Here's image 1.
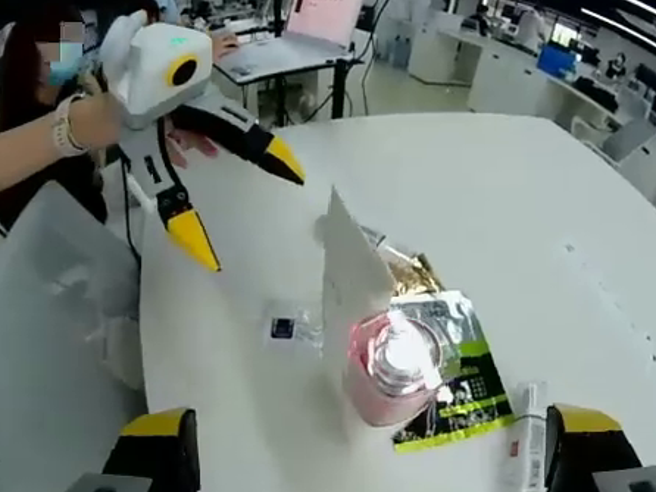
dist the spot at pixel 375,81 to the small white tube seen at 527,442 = 358.4 centimeters
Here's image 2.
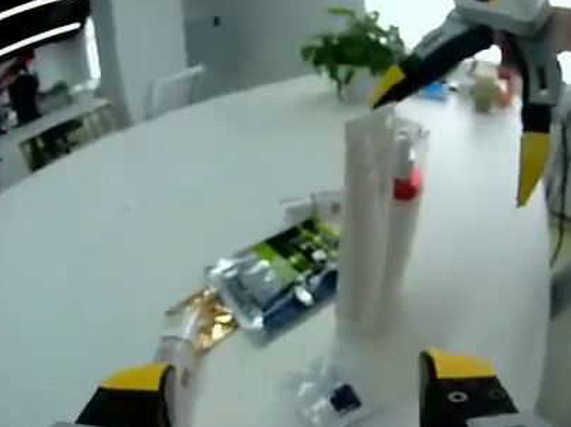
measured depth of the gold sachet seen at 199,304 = 28.5 centimeters
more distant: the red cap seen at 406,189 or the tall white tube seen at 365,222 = the red cap
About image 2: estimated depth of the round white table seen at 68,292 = 30.1 centimeters
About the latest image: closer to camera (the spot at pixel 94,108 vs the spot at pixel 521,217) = the spot at pixel 521,217
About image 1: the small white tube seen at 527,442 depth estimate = 18.2 centimeters
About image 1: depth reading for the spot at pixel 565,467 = 5.1 centimeters
